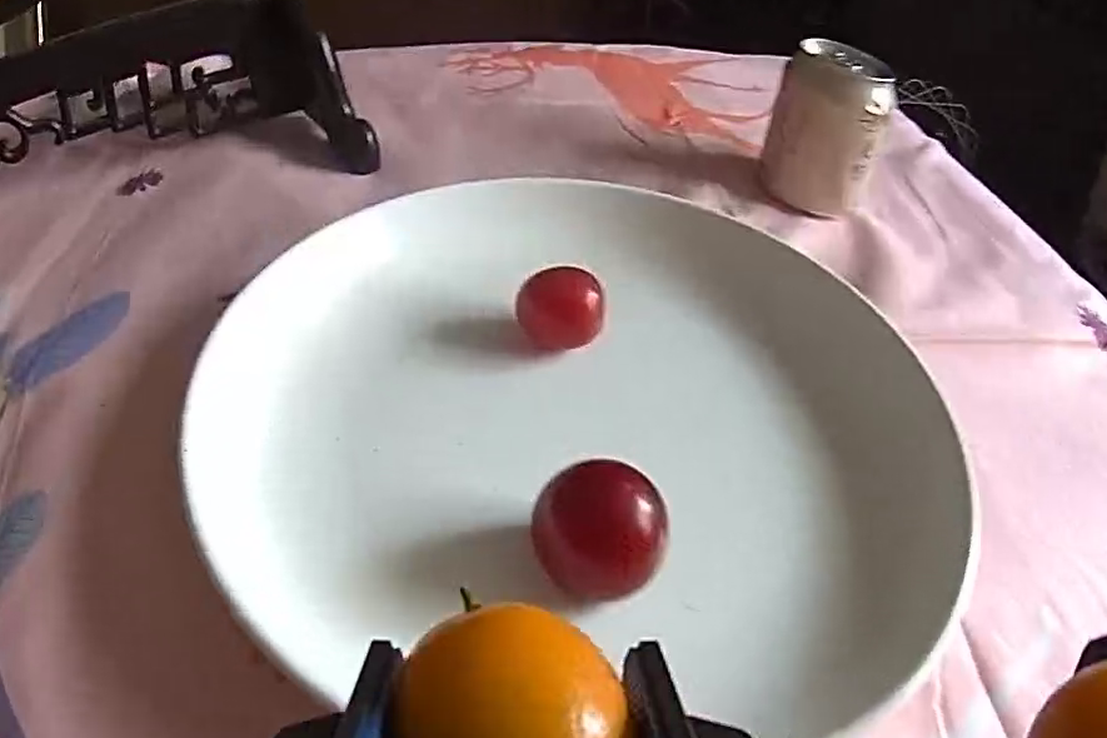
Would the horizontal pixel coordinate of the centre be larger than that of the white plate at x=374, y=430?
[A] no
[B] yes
[B] yes
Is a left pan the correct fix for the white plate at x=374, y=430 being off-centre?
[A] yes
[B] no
[A] yes
